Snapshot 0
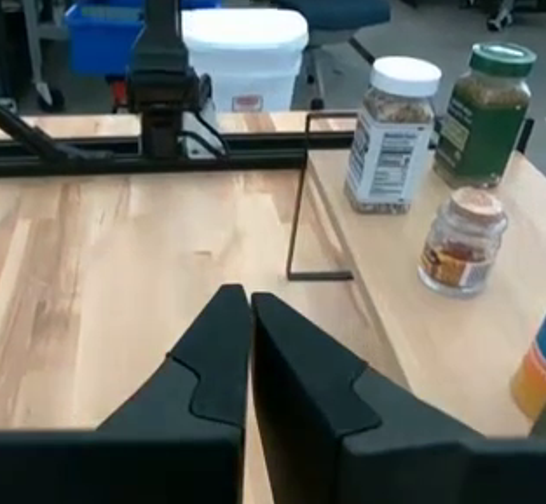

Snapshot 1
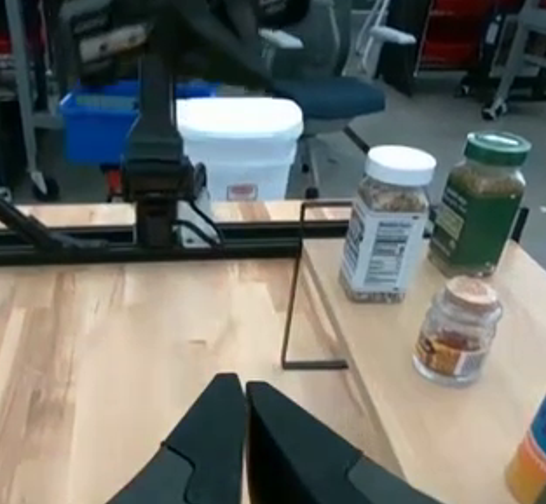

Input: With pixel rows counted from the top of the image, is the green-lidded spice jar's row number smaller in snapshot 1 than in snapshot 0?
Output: no
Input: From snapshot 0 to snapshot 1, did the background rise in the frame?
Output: no
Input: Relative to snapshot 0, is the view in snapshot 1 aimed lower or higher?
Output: higher
